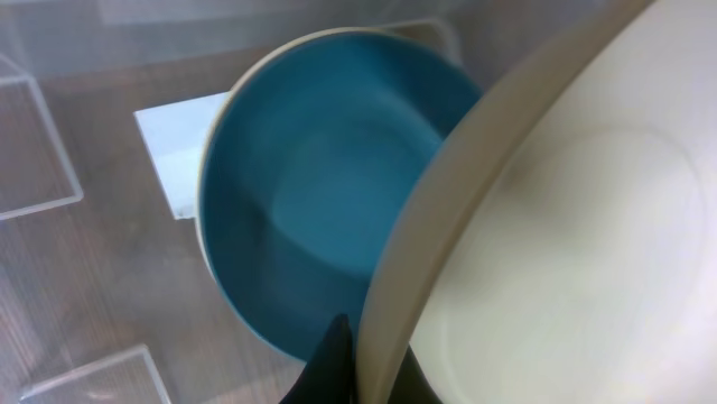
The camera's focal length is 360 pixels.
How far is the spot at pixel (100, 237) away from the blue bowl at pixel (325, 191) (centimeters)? 14.2 cm.
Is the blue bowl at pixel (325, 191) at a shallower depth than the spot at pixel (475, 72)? Yes.
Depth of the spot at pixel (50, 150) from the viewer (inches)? 8.1 in.
